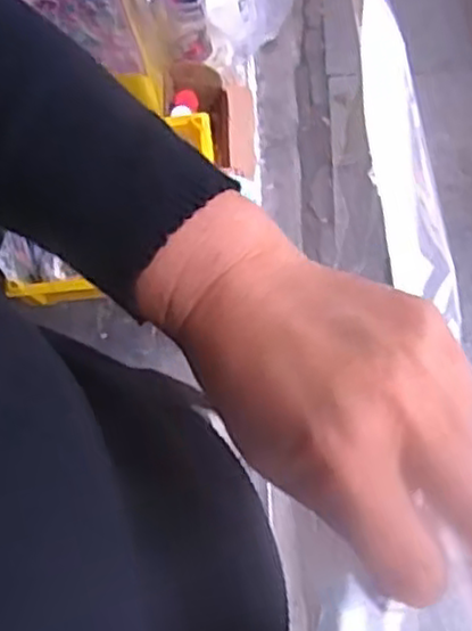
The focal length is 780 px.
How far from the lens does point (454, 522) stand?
219mm

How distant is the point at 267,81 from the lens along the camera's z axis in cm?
136.7

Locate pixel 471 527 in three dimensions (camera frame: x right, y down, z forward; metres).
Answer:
(0.066, 0.059, 0.218)

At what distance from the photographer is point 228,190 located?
10.78 inches

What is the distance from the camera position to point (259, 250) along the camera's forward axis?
268mm

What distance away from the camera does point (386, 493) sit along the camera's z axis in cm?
22.0

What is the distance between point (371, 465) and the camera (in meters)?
0.221

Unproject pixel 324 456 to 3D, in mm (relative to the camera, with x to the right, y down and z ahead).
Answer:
(26, 40, 224)

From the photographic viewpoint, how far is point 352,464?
0.222 m

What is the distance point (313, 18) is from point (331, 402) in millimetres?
1378

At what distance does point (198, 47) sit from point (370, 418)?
1056 mm

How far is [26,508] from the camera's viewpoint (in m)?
0.390

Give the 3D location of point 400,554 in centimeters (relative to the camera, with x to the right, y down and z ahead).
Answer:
(4.7, 6.7, 22.1)

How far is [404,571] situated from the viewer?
22.1 cm

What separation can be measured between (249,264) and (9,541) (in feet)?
0.689
